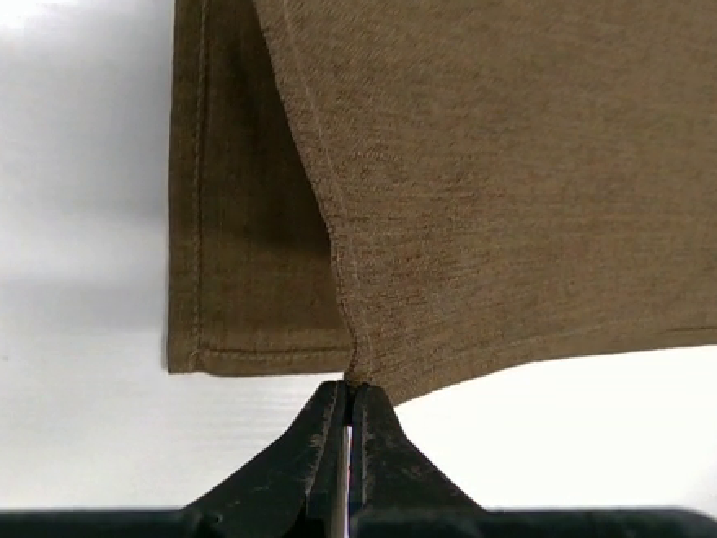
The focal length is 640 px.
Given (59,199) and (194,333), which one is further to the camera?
(194,333)

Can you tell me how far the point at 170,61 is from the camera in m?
0.189

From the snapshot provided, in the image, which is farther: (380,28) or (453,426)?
(453,426)

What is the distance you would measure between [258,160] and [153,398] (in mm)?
88

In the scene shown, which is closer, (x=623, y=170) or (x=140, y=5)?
(x=140, y=5)

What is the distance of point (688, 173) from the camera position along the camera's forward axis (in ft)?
0.837

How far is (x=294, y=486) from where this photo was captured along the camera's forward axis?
0.276 feet

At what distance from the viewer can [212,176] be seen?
0.200 meters

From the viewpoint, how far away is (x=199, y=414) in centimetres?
22.4

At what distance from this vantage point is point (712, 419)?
35.4 cm

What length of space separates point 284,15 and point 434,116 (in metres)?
0.053

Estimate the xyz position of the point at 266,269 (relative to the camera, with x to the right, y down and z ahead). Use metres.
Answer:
(-0.030, 0.001, 0.212)

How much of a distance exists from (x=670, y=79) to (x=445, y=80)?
0.099 meters

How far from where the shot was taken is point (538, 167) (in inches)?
8.65

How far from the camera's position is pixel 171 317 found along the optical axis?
8.26 inches

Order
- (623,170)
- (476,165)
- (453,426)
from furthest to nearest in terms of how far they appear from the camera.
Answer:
(453,426), (623,170), (476,165)

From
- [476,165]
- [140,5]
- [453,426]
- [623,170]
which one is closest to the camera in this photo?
[140,5]

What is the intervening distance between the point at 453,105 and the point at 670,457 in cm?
26.1

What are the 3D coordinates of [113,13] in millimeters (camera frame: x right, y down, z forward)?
(-67, -69, 181)

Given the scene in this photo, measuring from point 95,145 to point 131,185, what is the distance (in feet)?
0.047

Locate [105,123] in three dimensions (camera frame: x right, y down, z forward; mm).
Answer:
(-72, -41, 187)

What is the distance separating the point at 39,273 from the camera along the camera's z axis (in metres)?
0.191

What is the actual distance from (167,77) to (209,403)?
0.355 feet
